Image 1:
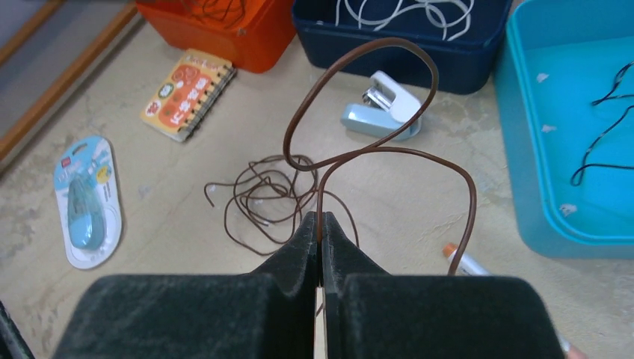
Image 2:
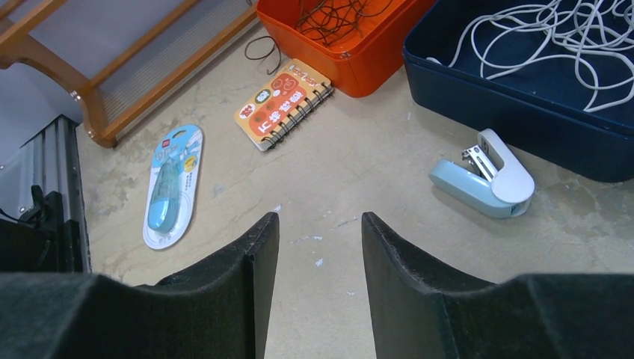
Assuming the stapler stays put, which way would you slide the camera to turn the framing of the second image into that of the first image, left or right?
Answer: Right
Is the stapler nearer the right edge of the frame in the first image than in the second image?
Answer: No
